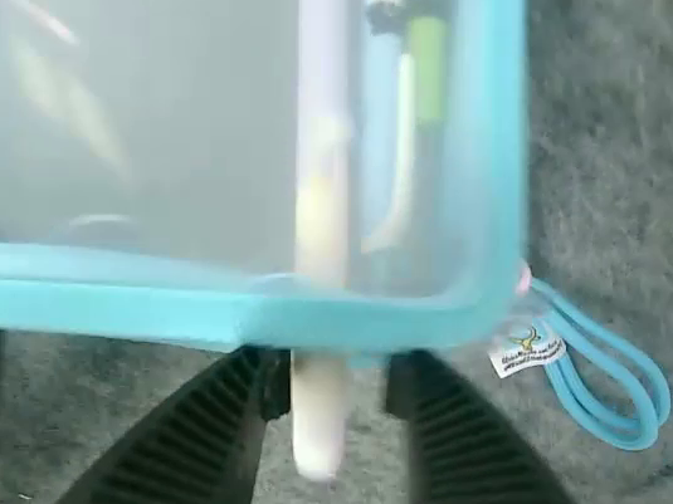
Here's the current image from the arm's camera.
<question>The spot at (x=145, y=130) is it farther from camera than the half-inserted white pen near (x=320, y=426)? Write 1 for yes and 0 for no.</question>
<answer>1</answer>
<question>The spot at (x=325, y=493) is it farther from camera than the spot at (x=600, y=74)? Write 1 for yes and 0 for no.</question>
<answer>1</answer>
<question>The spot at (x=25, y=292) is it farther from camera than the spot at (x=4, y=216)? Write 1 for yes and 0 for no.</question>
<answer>0</answer>
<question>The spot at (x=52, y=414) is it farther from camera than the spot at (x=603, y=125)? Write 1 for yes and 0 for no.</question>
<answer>1</answer>
